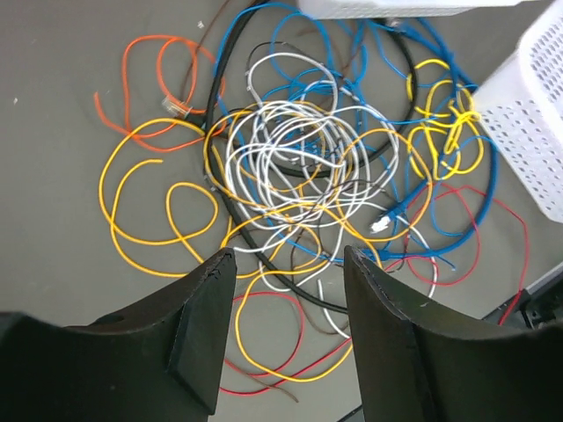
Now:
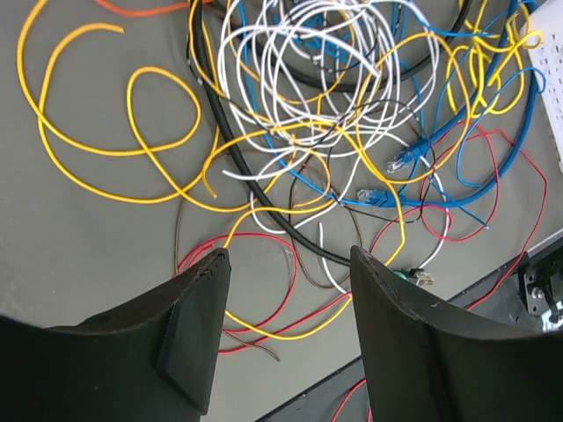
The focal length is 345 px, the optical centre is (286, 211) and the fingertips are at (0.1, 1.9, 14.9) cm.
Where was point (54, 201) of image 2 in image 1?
[120, 280]
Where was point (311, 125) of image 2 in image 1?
[300, 205]
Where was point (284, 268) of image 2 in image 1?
[293, 320]
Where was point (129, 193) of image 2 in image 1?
[170, 270]
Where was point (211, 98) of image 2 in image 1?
[224, 197]
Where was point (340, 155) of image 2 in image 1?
[327, 224]
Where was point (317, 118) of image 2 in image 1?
[301, 201]
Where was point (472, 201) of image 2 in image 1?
[455, 248]
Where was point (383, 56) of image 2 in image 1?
[347, 148]
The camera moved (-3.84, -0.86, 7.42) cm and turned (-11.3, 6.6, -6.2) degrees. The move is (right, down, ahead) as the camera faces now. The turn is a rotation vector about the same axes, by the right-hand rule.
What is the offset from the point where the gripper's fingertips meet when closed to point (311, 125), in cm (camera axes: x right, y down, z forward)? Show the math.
Match in image 1: (300, 205)
Lens distortion: small
Corrected for the turn = (300, 205) rotated by (11.3, -6.6, 6.2) degrees = (264, 135)
Parallax in x = 264 - 311 = -47 px
Pixels from centre = 264 - 286 = -22 px
Depth = (focal length * move right - pixels from centre * move ahead) / parallax = (345 * (-3.84) - (-22) * 7.42) / (-47) = (-1324.8 - (-163.24)) / (-47) = -1161.56 / (-47) = 24.7 cm
Right of the camera = (x - centre x) * depth / focal length = (311 - 286) * 24.7 / 345 = 1.8 cm
Down from the camera = (y - centre y) * depth / focal length = (125 - 211) * 24.7 / 345 = -6.2 cm
From the fingertips = (right, down, depth) - fingertips = (1.8, -6.2, 24.7) - (0.1, 1.9, 14.9) = (1.7, -8.1, 9.8) cm
Between the fingers? no
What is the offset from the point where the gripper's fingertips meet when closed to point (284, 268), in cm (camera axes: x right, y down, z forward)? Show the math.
Match in image 1: (293, 320)
Lens distortion: small
Corrected for the turn = (293, 320) rotated by (11.3, -6.6, 6.2) degrees = (246, 247)
Parallax in x = 246 - 284 = -38 px
Pixels from centre = 246 - 286 = -40 px
Depth = (focal length * move right - pixels from centre * move ahead) / parallax = (345 * (-3.84) - (-40) * 7.42) / (-38) = (-1324.8 - (-296.8)) / (-38) = -1028 / (-38) = 27.1 cm
Right of the camera = (x - centre x) * depth / focal length = (284 - 286) * 27.1 / 345 = -0.2 cm
Down from the camera = (y - centre y) * depth / focal length = (268 - 211) * 27.1 / 345 = 4.5 cm
From the fingertips = (right, down, depth) - fingertips = (-0.2, 4.5, 27.1) - (0.1, 1.9, 14.9) = (-0.3, 2.6, 12.2) cm
Between the fingers? no
